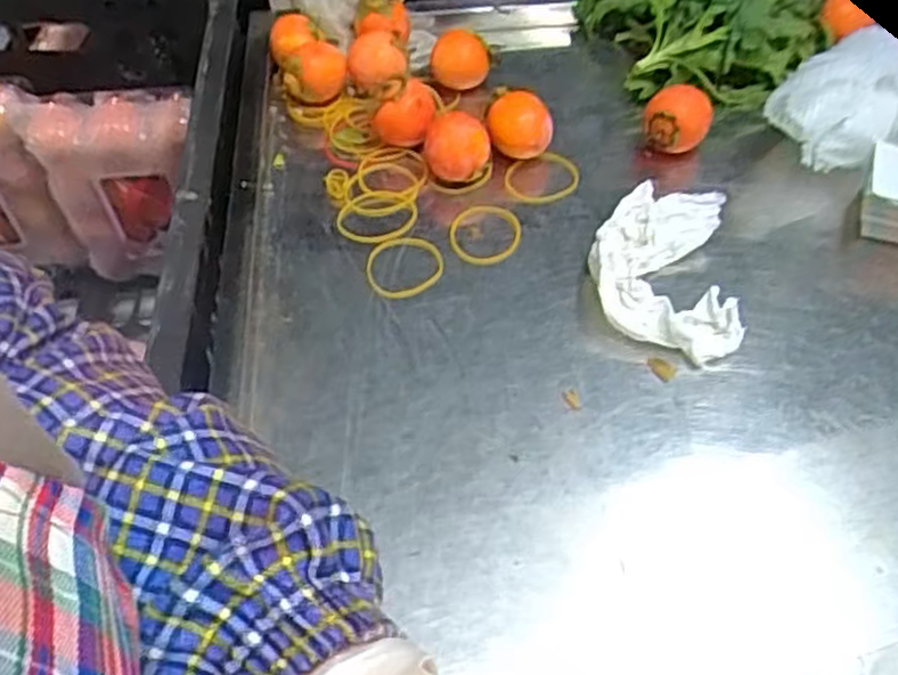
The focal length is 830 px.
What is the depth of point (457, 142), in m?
0.519
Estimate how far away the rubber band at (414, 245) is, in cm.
50.7
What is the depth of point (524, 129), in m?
0.540
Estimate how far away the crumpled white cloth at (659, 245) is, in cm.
48.3
